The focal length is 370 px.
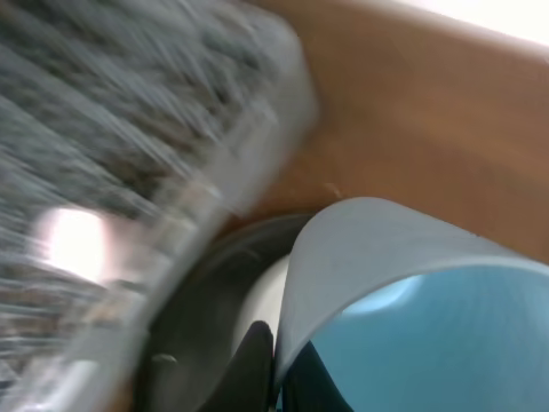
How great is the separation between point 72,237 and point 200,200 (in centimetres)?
11.2

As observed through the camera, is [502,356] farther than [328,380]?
Yes

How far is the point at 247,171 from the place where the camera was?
15.20 inches

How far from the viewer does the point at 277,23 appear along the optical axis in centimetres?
35.7

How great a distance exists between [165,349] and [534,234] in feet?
1.215

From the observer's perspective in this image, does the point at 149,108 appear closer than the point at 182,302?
No

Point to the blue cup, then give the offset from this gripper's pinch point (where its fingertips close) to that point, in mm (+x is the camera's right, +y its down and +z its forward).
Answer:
[462, 332], offset (59, 5, 20)

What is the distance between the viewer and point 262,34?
383 millimetres

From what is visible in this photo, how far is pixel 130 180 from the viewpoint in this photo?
439 mm

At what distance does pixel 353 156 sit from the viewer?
1.333ft

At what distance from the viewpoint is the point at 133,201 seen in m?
0.427

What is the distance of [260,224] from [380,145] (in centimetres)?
15.7

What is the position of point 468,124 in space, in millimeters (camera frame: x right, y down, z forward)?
(206, -87, 391)

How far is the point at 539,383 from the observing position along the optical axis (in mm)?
92

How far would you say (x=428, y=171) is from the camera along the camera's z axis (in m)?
0.383

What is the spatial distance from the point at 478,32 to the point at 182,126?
36.2 centimetres

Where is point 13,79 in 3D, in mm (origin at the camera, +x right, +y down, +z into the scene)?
(-372, -180, 525)

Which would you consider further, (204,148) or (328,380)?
(204,148)
